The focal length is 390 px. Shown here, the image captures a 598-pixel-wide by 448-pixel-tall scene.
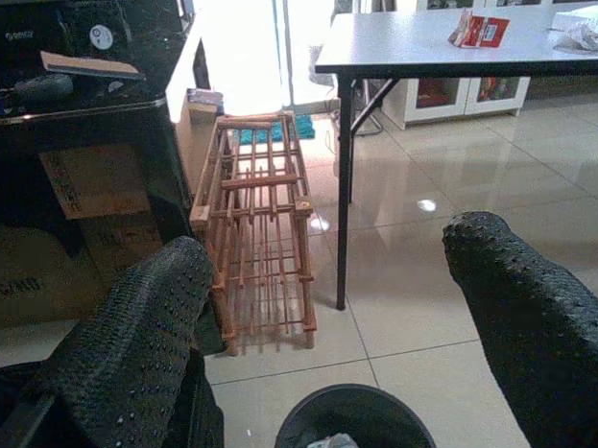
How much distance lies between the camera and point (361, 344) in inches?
38.19

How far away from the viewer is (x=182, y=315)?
0.277 ft

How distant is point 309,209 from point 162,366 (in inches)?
26.52

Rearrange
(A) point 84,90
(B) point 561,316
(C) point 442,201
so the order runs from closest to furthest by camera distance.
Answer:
(B) point 561,316, (A) point 84,90, (C) point 442,201

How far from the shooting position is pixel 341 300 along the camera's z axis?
3.401 feet

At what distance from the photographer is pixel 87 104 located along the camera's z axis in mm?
610

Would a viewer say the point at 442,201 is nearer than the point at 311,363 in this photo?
No

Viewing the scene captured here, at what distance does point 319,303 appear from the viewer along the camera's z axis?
3.530ft

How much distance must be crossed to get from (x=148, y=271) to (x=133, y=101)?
632 mm

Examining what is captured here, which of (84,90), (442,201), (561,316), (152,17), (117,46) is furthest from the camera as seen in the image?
(442,201)

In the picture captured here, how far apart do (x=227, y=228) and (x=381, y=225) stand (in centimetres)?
63.0

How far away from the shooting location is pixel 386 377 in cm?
90.2

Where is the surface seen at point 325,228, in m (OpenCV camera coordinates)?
(0.092, 0.017, 1.329)

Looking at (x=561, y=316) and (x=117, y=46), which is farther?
(x=117, y=46)

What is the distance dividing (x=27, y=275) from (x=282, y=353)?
0.658 m

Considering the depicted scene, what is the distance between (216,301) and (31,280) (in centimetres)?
49.7

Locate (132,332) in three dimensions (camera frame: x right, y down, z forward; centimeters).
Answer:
(-2.7, 1.8, 6.3)

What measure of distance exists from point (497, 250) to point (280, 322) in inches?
38.13

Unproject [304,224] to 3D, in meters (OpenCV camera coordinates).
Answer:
(0.011, 0.000, 0.764)

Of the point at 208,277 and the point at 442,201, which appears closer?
the point at 208,277

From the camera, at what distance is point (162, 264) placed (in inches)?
3.19

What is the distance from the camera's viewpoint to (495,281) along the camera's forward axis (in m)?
0.078

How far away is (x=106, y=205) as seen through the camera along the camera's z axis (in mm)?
799
